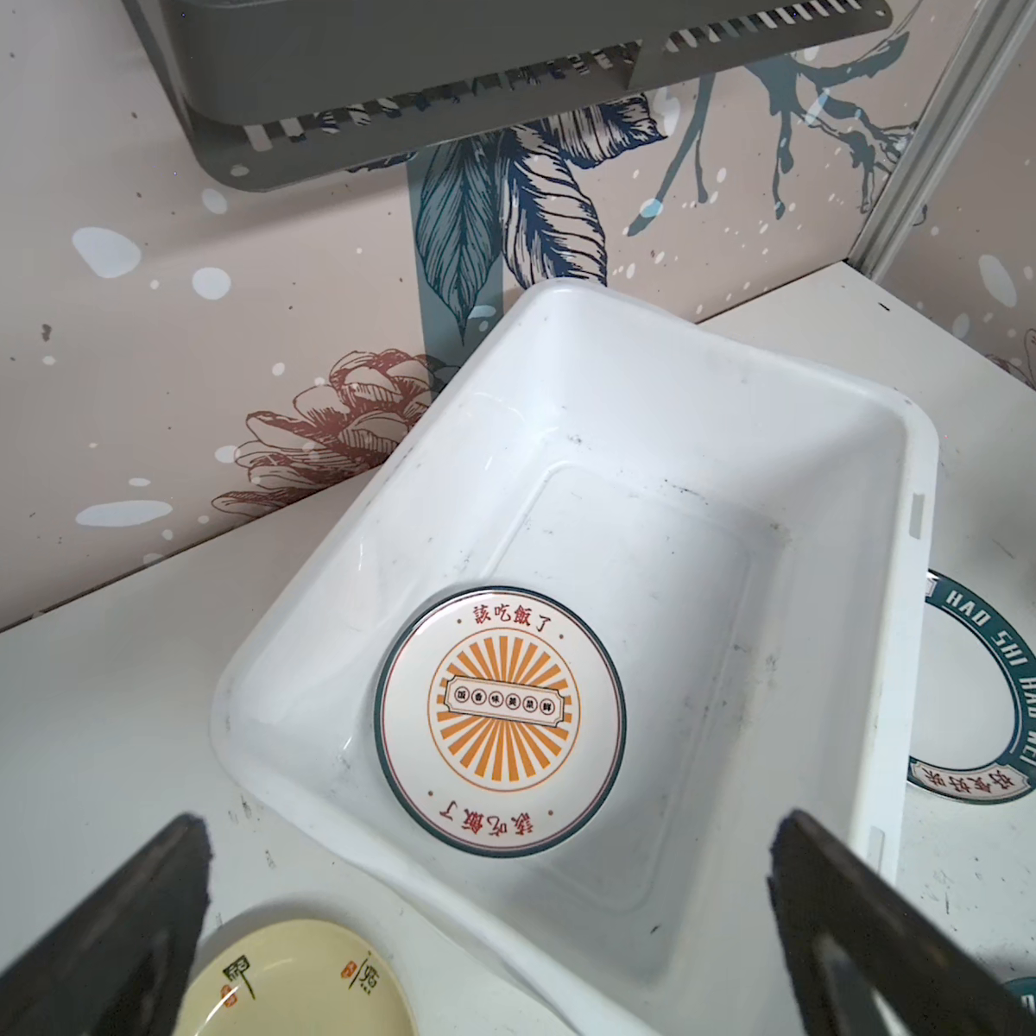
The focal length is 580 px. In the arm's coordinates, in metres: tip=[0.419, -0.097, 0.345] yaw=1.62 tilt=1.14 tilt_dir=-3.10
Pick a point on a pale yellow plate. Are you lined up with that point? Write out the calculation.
Pale yellow plate: pixel (305, 980)
Going straight down, the gripper lands at: (482, 938)
Offset right in the picture ≈ -0.104 m
Offset up in the picture ≈ -0.009 m
Picture right, in the arm's axes = (cos(yaw), sin(yaw)) = (cos(1.62), sin(1.62)) = (-0.049, 0.999)
Picture up, in the arm's axes = (-sin(yaw), cos(yaw)) = (-0.999, -0.049)
Move = offset right * picture right + offset up * picture up = -0.104 * (-0.049, 0.999) + (-0.009) * (-0.999, -0.049) = (0.014, -0.103) m
Target = tip + move = (0.419, -0.097) + (0.014, -0.103) = (0.433, -0.200) m
Length of the move = sqrt(0.014^2 + (-0.103)^2) = 0.104 m
Lined up (within 0.02 m)? 0.104 >= 0.02, so no
